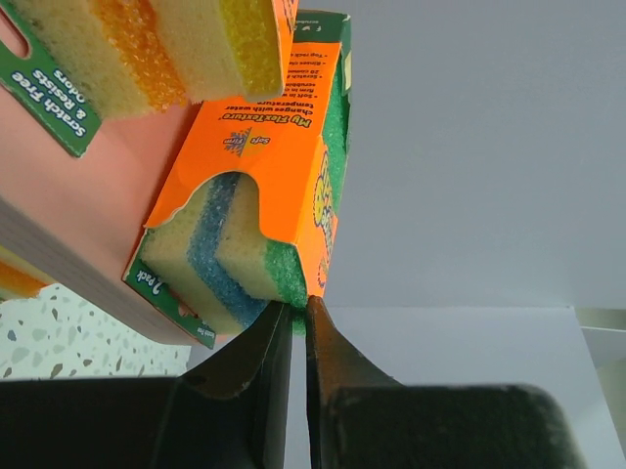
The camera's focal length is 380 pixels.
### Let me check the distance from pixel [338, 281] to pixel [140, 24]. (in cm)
75.6

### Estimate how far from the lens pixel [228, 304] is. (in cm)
13.3

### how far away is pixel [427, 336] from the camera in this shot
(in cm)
89.6

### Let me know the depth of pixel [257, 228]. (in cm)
11.4

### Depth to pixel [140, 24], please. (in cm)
7.2

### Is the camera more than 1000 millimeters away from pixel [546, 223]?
no

